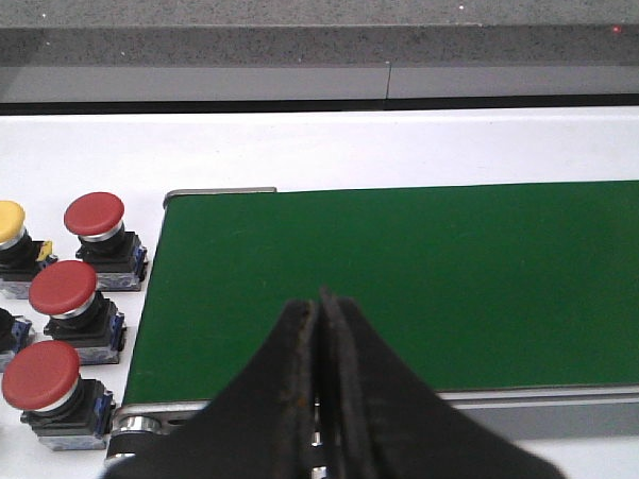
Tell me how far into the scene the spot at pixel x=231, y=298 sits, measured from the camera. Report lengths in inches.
I'd say 12.2 in.
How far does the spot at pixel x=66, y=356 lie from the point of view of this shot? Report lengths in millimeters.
I'd estimate 280 mm.
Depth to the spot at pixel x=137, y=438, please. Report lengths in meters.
Somewhere near 0.258 m.
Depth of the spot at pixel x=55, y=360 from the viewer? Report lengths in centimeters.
Looks like 27.8 cm.
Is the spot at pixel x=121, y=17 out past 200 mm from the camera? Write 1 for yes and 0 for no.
1
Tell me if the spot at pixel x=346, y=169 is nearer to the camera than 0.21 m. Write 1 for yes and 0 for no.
0
